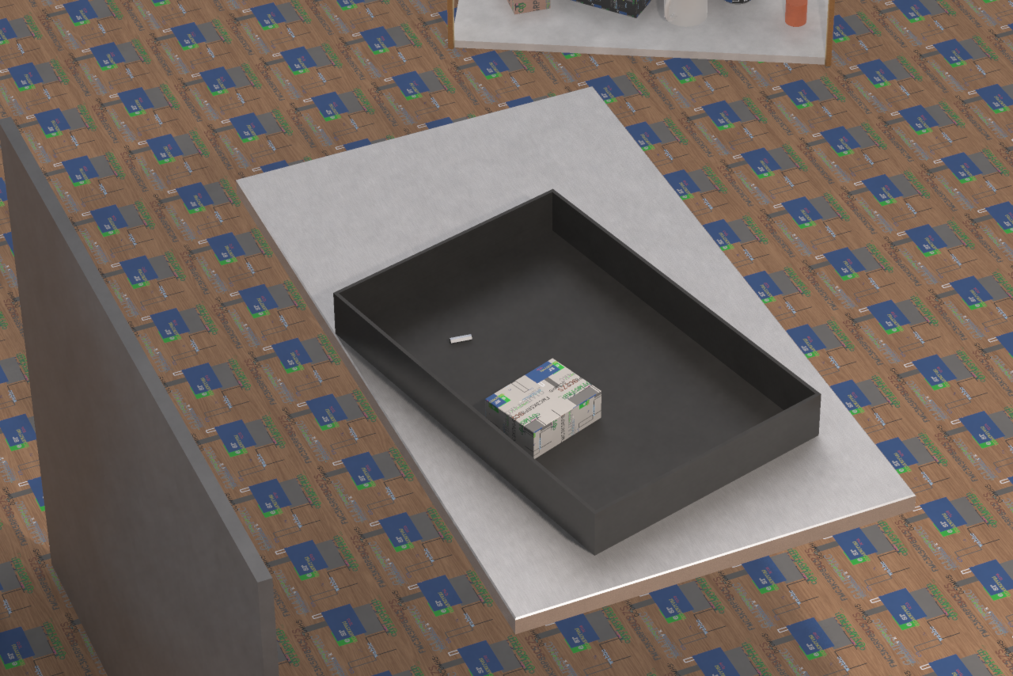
In the actual world, point (419, 271) is how far from the box near (544, 408) in metres? Roughly is fine. Around 0.4 metres.
What's the length of the vector from point (646, 602) to point (821, 359) in metres? Roughly is fine. Around 0.7 metres.
Not the pixel distance, the real one: how far is point (123, 279) from point (632, 525) in metres? Roughly is fine. Around 1.8 metres.
If you measured straight from point (692, 205) to point (844, 14) with a ruler, what would you get in metres? Roughly is fine. Around 0.7 metres.
What's the extra depth of point (844, 14) beyond the box near (544, 408) in metres? Roughly is fine. Around 2.0 metres.
